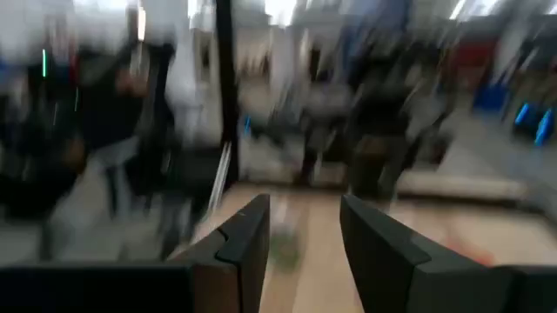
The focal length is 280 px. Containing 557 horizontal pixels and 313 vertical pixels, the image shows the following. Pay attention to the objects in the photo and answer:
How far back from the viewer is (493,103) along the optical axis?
3.94 metres

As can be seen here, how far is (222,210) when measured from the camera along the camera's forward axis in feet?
2.10

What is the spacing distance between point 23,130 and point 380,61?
4.393 feet

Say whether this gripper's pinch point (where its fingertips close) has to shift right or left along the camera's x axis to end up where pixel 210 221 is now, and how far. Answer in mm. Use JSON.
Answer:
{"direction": "left", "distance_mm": 157}

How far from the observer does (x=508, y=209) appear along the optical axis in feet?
2.11

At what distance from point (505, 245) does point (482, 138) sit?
13.212 ft

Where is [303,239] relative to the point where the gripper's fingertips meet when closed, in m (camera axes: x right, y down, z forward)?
(0.037, 0.138, 0.436)

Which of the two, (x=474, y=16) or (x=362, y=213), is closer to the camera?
(x=362, y=213)

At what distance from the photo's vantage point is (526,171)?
9.209 ft

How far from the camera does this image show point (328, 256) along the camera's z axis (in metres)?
0.50

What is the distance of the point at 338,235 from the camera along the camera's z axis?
558 millimetres

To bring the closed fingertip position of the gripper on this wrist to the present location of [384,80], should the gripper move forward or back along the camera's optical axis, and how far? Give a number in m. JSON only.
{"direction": "forward", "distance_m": 0.251}

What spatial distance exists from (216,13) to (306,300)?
62.3cm

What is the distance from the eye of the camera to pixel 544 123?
11.626ft

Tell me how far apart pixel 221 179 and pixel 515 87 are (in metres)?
4.66

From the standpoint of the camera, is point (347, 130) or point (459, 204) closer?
point (347, 130)

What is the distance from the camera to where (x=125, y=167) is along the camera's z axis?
1.36 meters

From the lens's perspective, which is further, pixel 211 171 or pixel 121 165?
pixel 121 165

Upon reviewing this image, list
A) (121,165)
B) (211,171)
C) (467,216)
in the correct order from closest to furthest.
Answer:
(467,216) < (211,171) < (121,165)

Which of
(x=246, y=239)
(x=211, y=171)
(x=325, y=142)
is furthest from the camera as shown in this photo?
(x=211, y=171)

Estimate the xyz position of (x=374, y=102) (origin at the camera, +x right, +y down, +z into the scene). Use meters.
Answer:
(0.124, -0.072, 0.364)

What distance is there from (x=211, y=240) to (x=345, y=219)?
4.8 centimetres

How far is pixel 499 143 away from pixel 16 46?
476.6 centimetres

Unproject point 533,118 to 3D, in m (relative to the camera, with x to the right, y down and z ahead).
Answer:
(3.335, -0.519, 3.658)

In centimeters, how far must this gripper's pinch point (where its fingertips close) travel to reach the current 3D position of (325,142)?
29.6

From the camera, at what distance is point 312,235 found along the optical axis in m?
0.56

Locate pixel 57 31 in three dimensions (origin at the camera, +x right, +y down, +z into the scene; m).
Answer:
(-1.225, -0.702, 1.551)
